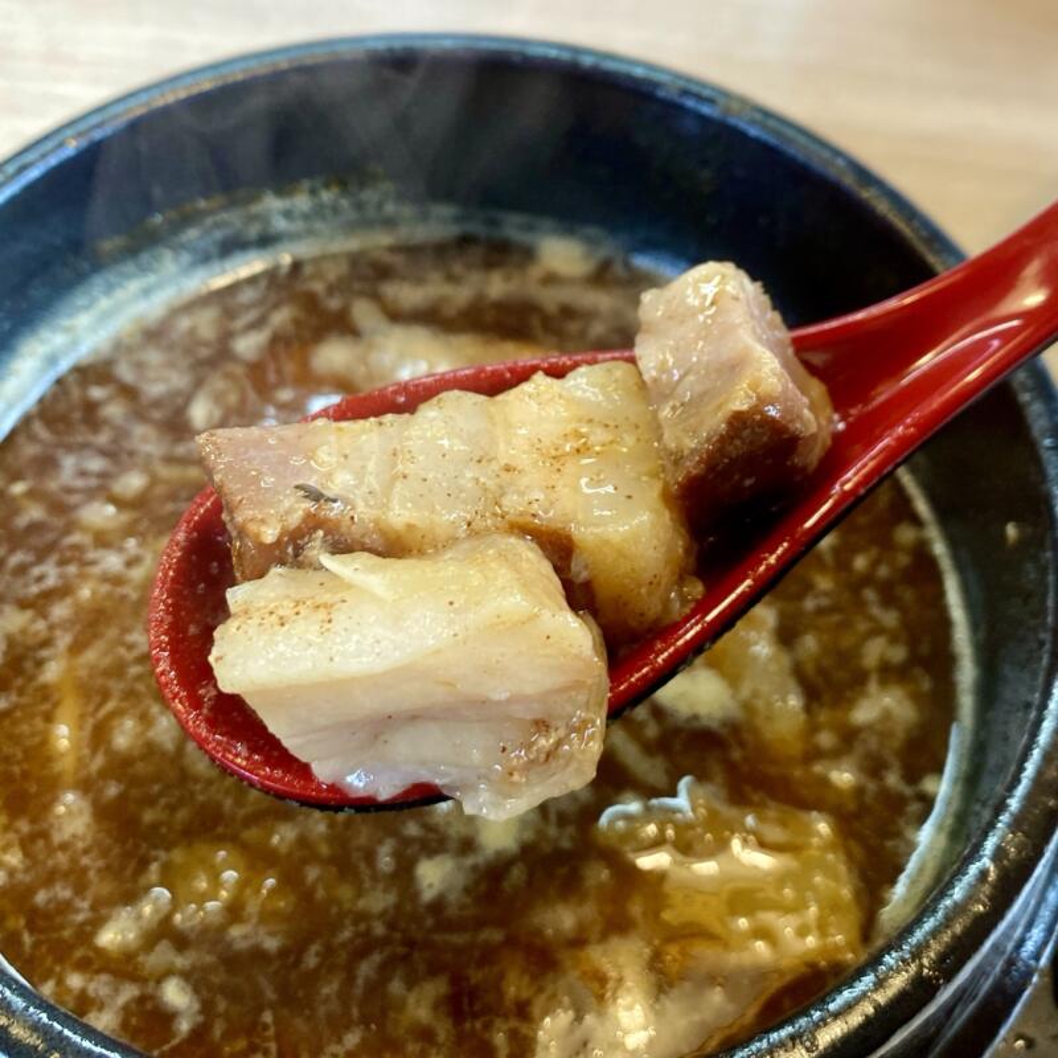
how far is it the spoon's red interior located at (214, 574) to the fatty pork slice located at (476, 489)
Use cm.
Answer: 2.8 cm
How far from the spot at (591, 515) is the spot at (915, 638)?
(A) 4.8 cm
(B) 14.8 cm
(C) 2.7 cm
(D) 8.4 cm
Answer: (A)
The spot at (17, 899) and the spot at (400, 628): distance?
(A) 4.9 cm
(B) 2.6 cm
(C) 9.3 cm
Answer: (A)
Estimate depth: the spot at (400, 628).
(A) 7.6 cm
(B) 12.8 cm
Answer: (B)
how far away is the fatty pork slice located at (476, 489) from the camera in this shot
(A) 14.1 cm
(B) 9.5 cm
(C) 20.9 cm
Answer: (A)
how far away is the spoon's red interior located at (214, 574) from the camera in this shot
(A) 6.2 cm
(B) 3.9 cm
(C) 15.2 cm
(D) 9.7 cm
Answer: (C)
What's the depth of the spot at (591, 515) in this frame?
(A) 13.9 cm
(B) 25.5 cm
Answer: (A)
